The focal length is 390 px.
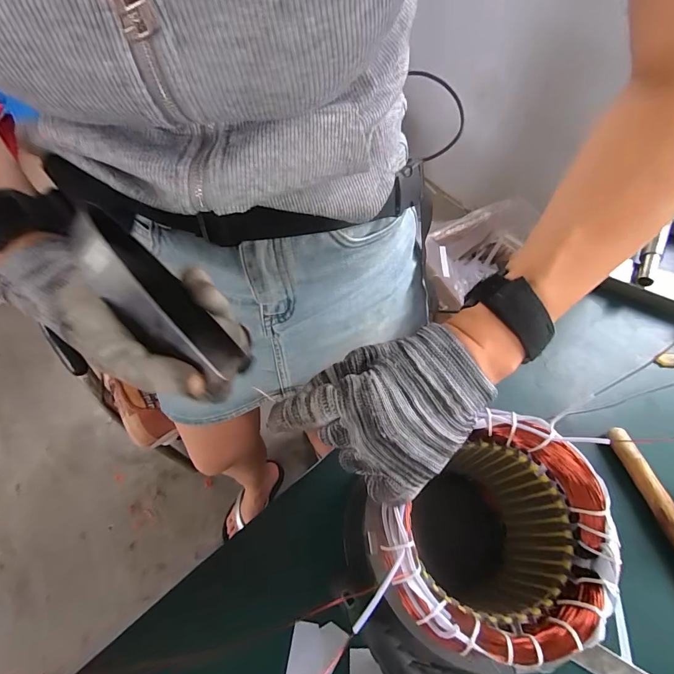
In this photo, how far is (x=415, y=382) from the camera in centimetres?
21.8

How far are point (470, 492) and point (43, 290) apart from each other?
1.262ft

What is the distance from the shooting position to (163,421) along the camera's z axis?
633mm

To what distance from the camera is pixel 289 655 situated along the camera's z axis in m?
0.33

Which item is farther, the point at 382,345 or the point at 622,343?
the point at 622,343

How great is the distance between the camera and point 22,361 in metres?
1.30

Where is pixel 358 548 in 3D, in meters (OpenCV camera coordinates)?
(0.021, 0.194, 0.349)

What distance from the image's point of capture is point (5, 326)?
1363 millimetres

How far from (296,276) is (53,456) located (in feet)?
3.98

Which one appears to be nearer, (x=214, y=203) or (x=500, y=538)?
(x=214, y=203)

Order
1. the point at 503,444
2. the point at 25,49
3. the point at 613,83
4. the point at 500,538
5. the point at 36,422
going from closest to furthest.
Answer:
1. the point at 25,49
2. the point at 503,444
3. the point at 500,538
4. the point at 613,83
5. the point at 36,422

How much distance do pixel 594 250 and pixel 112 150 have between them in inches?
11.37

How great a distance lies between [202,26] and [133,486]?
117.4 centimetres

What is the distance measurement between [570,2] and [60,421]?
183.3cm

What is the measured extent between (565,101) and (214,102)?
3.878ft

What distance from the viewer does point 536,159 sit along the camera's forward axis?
108.0cm

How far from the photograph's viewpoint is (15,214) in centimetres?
25.2

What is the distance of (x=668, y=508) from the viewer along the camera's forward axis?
364mm

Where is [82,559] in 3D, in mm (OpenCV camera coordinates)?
(-643, 566, 982)

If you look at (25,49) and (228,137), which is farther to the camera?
(228,137)

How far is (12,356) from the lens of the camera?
1.31m

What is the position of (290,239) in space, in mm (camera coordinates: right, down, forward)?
(-38, -81, 324)

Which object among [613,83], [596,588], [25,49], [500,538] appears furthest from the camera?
[613,83]
